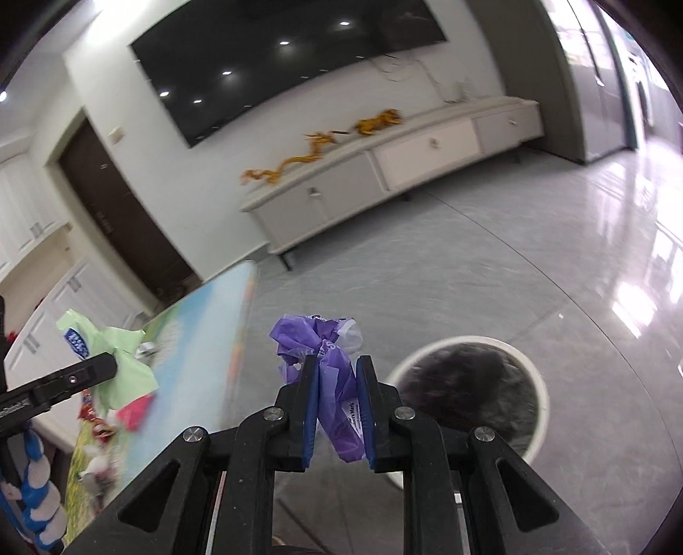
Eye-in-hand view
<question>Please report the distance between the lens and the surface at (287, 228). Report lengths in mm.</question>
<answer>1194 mm</answer>
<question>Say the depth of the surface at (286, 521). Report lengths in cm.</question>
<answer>47.3 cm</answer>
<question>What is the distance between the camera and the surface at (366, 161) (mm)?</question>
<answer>1068 mm</answer>
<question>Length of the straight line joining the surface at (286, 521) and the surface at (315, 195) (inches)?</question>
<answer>47.8 in</answer>
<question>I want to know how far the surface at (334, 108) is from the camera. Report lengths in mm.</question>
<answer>1123 mm</answer>
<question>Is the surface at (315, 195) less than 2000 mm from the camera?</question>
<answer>yes</answer>
